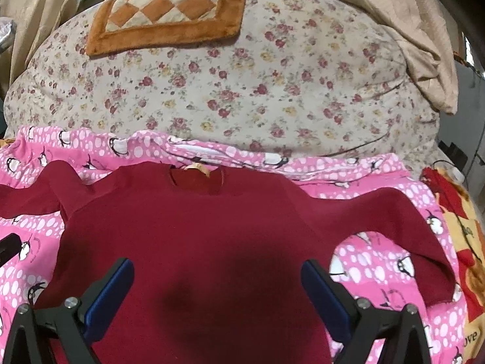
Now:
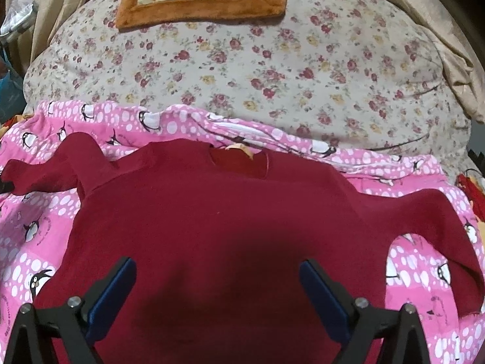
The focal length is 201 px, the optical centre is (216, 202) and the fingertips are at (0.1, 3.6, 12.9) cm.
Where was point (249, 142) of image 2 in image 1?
[206, 161]
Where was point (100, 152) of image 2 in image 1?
[78, 177]
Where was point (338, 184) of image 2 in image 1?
[287, 192]
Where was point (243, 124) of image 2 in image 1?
[200, 145]
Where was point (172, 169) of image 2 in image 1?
[138, 191]
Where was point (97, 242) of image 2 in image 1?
[81, 256]
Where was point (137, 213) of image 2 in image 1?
[111, 230]
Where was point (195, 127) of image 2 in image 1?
[158, 151]
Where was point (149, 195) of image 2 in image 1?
[119, 216]
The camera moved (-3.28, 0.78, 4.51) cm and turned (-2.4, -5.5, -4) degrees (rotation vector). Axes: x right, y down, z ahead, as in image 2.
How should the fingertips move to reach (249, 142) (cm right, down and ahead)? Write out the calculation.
In image 1: (206, 161)
Lens distortion: too large to triangulate
Depth ≈ 32.0 cm
Right of the camera ≈ 5.5 cm
Down from the camera ≈ -9.9 cm
Offset = (right, down, depth) − fingertips = (5.5, -9.9, 32.0) − (0.1, 3.6, 12.9) = (5.4, -13.5, 19.1) cm
Between the fingers? no
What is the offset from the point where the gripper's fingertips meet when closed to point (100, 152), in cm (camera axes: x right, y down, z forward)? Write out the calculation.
In image 1: (78, 177)
Lens distortion: too large to triangulate
Depth ≈ 27.6 cm
Right of the camera ≈ -18.5 cm
Down from the camera ≈ -8.0 cm
Offset = (right, down, depth) − fingertips = (-18.5, -8.0, 27.6) − (0.1, 3.6, 12.9) = (-18.6, -11.6, 14.7) cm
Between the fingers? no
